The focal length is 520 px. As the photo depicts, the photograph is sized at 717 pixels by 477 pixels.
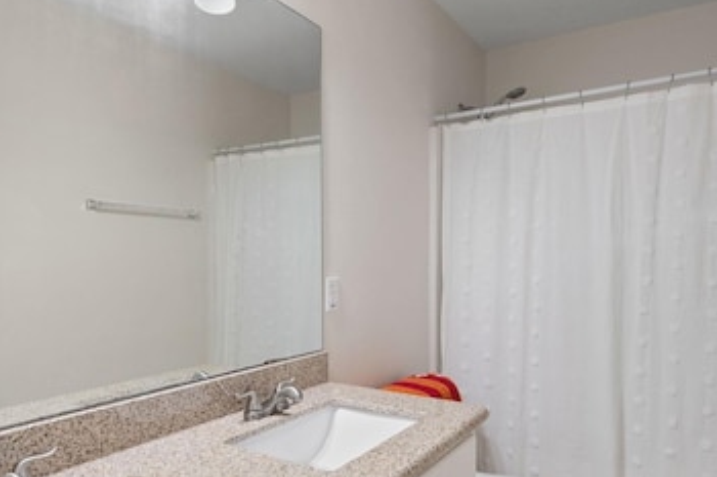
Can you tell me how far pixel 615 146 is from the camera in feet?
6.69

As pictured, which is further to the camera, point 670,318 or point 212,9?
point 670,318

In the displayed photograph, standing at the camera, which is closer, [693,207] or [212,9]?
[212,9]

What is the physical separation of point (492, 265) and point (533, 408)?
0.63 meters

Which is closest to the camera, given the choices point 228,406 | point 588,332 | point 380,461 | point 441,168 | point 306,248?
point 380,461

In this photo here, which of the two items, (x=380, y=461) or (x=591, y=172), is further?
(x=591, y=172)

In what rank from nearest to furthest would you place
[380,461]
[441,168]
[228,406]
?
[380,461]
[228,406]
[441,168]

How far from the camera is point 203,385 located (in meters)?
1.26

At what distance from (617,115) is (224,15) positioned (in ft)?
4.89

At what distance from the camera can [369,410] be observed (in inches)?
54.0

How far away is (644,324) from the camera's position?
1.94 meters

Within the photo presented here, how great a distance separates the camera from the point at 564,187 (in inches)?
84.3

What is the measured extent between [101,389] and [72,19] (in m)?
0.78

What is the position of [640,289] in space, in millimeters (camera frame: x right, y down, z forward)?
(1065, 200, 1952)

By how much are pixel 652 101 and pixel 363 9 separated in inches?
44.6

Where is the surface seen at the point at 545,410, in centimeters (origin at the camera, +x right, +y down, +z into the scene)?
(78, 72, 211)

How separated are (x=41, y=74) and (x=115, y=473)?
791 mm

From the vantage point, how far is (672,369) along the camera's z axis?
6.14 ft

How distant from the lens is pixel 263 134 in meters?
1.58

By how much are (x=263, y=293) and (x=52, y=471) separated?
712mm

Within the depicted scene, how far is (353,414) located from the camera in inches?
55.2

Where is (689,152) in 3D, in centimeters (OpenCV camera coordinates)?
(120, -30, 191)

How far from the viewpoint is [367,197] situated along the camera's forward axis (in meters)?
1.97
